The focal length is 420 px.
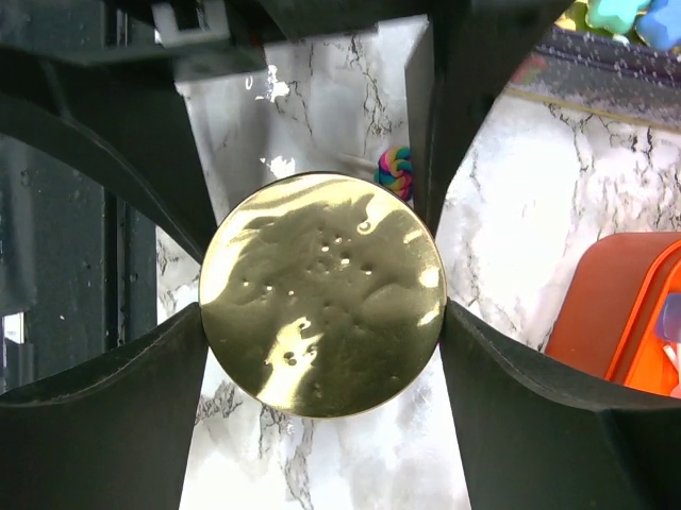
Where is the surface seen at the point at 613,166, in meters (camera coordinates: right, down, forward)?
(0.123, -0.042, 0.189)

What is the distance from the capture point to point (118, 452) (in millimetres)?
75

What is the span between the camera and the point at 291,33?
11.3cm

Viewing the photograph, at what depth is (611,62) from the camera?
15.5cm

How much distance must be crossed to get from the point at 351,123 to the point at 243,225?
0.306ft

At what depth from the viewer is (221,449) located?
215mm

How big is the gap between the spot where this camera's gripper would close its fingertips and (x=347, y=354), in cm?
2.0

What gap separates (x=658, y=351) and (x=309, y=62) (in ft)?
0.690

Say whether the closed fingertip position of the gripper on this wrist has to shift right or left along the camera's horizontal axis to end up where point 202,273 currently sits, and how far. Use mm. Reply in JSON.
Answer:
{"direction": "left", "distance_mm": 38}

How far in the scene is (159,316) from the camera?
215mm

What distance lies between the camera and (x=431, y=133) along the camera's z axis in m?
0.122

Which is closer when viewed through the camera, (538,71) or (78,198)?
(538,71)

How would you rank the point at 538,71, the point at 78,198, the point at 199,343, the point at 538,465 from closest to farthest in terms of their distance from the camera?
the point at 538,465 < the point at 199,343 < the point at 538,71 < the point at 78,198

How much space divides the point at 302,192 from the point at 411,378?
6.9 cm

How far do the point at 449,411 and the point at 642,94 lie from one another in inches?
5.97

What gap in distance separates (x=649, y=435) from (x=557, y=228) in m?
0.166

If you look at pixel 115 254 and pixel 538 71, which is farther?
pixel 115 254

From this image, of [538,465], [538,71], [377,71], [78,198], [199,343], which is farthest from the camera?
[78,198]

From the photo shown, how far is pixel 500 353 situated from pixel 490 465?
2.4cm

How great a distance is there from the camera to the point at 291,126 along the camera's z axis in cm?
20.2

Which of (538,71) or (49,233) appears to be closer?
(538,71)

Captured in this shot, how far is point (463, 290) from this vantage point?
0.198 meters

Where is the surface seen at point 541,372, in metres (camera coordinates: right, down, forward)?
(0.040, 0.023, 0.084)

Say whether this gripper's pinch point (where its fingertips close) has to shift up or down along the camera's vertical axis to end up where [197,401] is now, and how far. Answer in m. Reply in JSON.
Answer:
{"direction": "down", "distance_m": 0.020}

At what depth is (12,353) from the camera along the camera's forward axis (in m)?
0.225

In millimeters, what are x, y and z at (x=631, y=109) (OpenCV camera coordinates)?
(124, -64, 178)

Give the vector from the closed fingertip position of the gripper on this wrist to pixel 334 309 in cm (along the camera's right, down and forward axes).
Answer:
(0.3, -0.3, -1.6)
